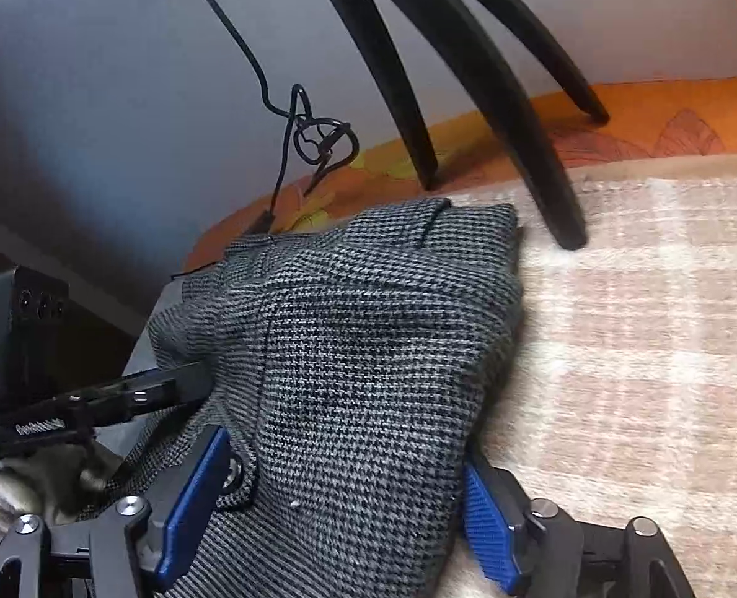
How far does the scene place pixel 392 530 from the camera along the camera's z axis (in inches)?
3.28

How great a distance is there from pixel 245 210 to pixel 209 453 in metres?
0.343

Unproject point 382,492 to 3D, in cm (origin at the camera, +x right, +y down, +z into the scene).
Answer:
(0.4, 4.8, 8.7)

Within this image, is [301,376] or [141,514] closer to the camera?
[141,514]

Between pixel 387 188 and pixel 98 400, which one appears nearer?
pixel 98 400

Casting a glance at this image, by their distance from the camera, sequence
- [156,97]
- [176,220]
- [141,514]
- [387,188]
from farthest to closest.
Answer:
1. [176,220]
2. [156,97]
3. [387,188]
4. [141,514]

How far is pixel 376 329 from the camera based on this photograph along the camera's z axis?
0.100 metres

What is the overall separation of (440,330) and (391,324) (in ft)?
0.042

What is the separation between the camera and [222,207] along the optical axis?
0.414m

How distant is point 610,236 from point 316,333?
0.345ft

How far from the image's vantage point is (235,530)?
0.104 meters

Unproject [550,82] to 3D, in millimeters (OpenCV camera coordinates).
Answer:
(105, -123, 174)

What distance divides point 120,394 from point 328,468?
0.363ft

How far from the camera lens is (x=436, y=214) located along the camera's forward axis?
0.126 meters

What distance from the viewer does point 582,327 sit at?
0.104 m

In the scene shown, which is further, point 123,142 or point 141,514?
point 123,142

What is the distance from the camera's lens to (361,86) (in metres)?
0.221

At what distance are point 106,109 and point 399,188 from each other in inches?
12.95

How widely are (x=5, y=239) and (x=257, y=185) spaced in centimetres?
134.5

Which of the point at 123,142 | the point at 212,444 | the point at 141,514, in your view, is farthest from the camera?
the point at 123,142

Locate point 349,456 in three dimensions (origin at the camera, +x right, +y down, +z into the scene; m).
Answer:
(-0.004, 0.041, 0.094)

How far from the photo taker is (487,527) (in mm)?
70

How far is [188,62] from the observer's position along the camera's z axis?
230 millimetres
